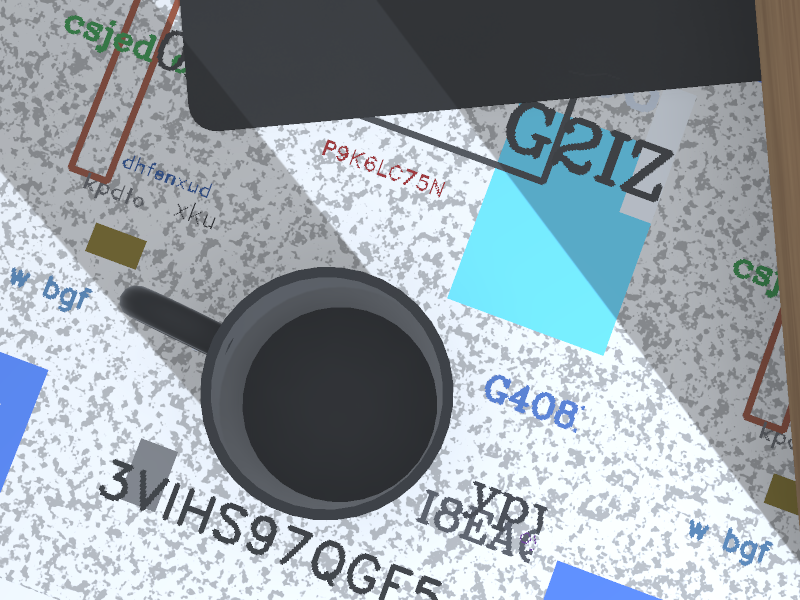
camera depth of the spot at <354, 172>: 22.0 inches
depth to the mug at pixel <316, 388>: 21.6 inches
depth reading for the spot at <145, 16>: 22.2 inches
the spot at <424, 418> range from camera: 21.5 inches
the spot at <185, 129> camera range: 22.1 inches
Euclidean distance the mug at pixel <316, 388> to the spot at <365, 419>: 0.8 inches
